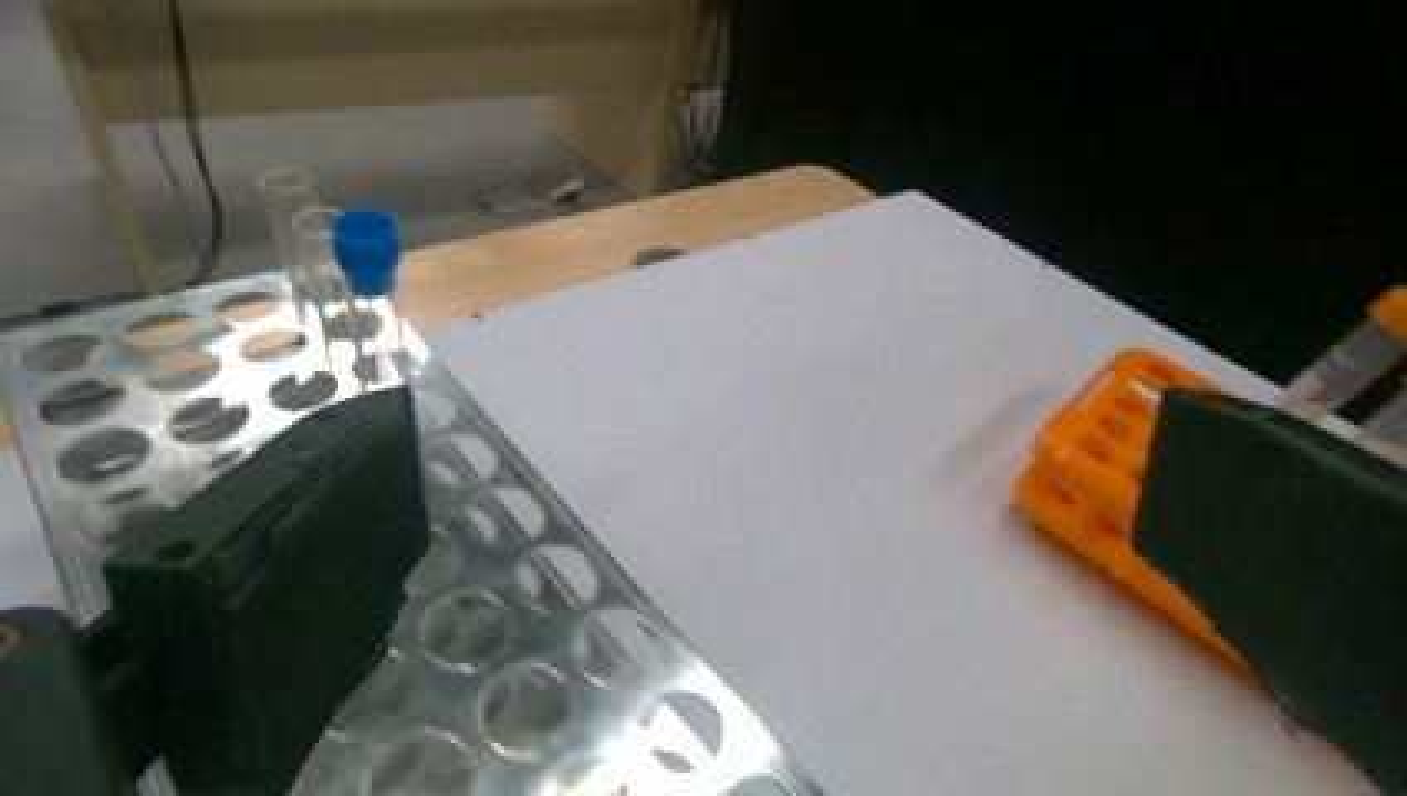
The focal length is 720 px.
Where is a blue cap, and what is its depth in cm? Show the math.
Pixel: (363, 227)
Edges: (366, 210), (366, 296)
Apparent size = 296 - 210 = 86 px
Real size: about 2.2 cm
Distance = focal length * real size / apparent size = 720 * 2.2 / 86 = 18.4 cm
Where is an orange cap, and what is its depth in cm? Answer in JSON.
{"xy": [1388, 306], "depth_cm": 25.8}
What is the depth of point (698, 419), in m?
0.34
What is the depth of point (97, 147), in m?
1.19
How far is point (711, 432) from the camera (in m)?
0.33
